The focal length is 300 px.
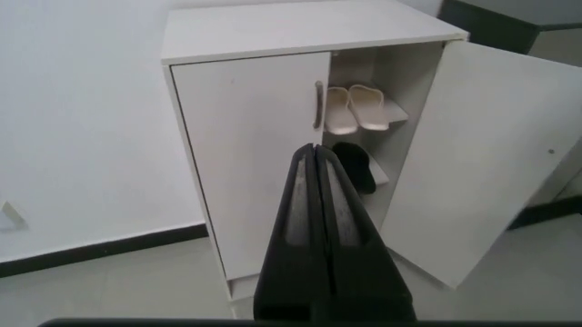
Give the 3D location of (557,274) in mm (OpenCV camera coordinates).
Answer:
(922, 374, 1014)

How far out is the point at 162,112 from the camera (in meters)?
0.714

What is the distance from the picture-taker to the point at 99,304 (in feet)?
2.863

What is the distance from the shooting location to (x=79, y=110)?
2.187 ft

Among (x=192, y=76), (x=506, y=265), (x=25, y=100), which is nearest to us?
(x=192, y=76)

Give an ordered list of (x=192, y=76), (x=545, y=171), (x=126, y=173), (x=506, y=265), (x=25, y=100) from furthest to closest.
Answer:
(x=506, y=265)
(x=126, y=173)
(x=25, y=100)
(x=545, y=171)
(x=192, y=76)

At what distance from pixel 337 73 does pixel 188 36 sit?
43.5 cm

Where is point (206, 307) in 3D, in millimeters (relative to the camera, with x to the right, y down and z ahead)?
(-242, 417, 874)

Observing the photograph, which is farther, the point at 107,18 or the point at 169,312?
the point at 169,312

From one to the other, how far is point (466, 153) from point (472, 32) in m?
0.290

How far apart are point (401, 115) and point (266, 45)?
382 millimetres

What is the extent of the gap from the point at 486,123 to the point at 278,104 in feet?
1.230

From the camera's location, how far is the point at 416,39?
468 mm

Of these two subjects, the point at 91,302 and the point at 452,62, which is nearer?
the point at 452,62

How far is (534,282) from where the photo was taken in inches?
39.02

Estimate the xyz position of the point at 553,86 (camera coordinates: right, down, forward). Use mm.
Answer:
(400, -120, 448)

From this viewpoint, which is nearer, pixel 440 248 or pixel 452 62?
pixel 452 62

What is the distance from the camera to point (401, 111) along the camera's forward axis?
0.686 meters

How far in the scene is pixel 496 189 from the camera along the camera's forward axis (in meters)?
0.572

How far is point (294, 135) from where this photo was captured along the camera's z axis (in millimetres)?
529

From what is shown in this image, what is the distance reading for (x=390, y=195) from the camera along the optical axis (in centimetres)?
79.9

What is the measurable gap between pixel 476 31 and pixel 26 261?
1.366 m

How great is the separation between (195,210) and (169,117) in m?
0.342
